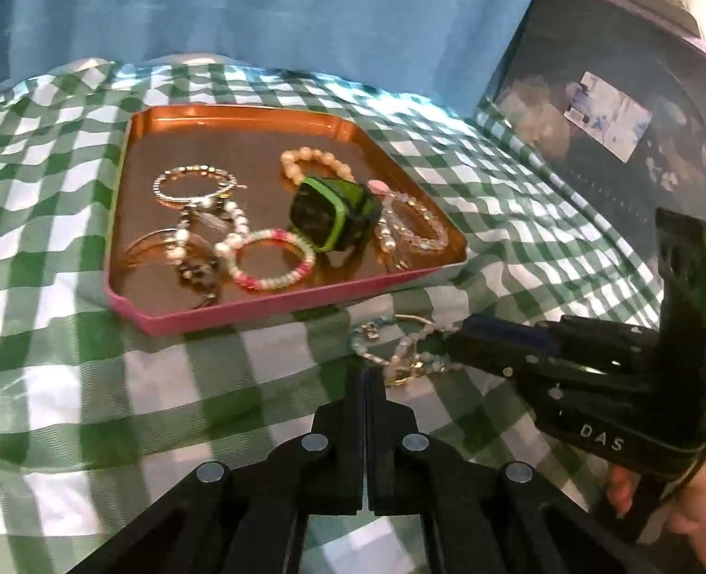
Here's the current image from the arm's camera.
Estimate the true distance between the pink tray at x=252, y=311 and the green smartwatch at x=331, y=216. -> 2.9 inches
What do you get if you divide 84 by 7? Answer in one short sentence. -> 84 divided by 7 is 12.
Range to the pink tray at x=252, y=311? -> 6.3 inches
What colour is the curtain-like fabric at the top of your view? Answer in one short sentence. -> The fabric at the top is blue.
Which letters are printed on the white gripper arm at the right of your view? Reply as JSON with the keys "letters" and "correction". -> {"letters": "DAS", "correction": "The arm is black, not white."}
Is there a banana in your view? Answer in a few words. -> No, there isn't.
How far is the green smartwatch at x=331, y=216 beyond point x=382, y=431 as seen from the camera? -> 4.6 inches
